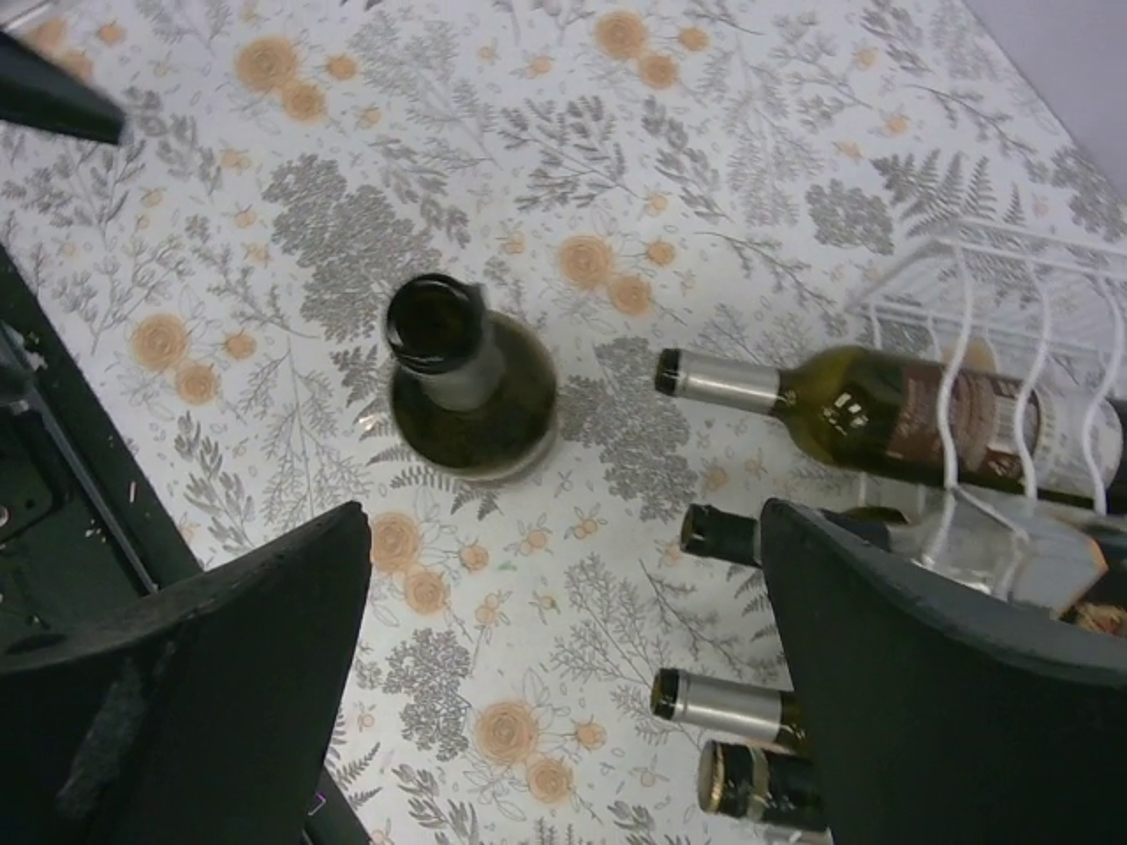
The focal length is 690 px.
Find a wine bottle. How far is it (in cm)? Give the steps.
Pixel: (761, 713)
Opposite edges: (727, 732), (737, 683)
Apparent span = √((737 - 727)² + (732 - 683)²) = 50 px
Physical span ≈ 2.6 cm
Depth = focal length × physical span / apparent span = 690 × 2.6 / 50 = 35.9 cm
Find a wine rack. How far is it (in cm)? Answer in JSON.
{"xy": [1011, 300], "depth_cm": 50.3}
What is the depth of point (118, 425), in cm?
47.1
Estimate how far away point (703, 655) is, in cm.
46.4
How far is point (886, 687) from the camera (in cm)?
9.1
